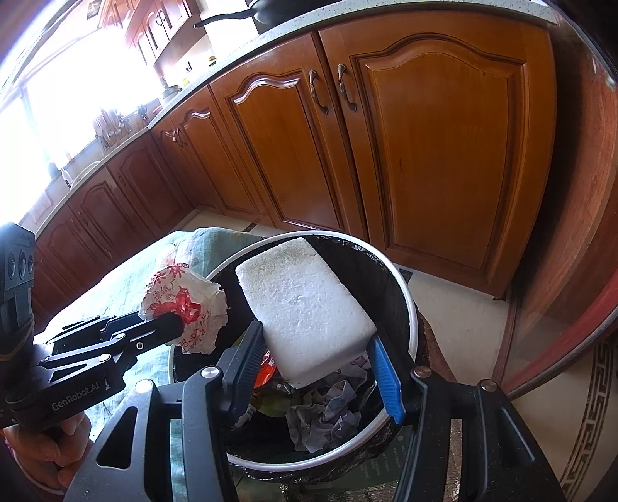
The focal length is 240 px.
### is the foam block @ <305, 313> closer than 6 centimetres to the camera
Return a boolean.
false

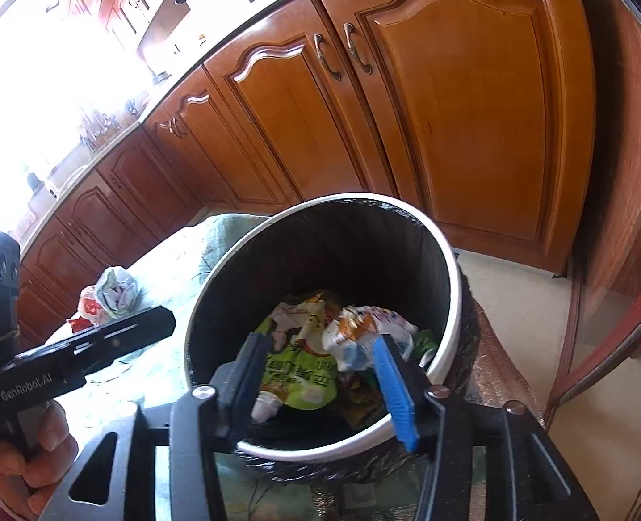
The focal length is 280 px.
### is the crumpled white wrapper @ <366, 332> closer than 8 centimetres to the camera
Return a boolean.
false

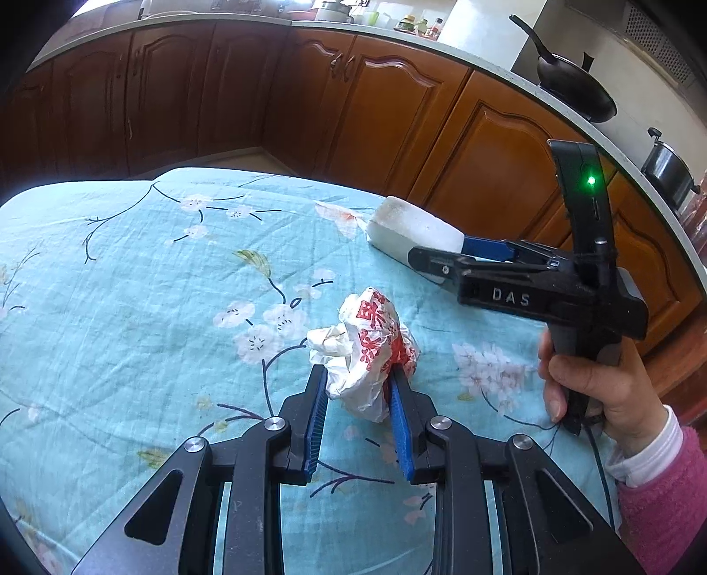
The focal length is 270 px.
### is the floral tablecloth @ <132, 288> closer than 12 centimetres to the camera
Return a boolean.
false

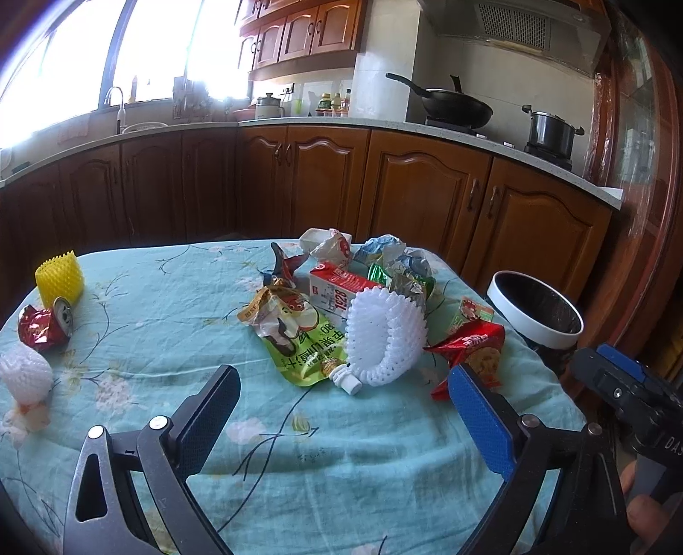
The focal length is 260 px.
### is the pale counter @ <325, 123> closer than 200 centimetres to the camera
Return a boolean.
true

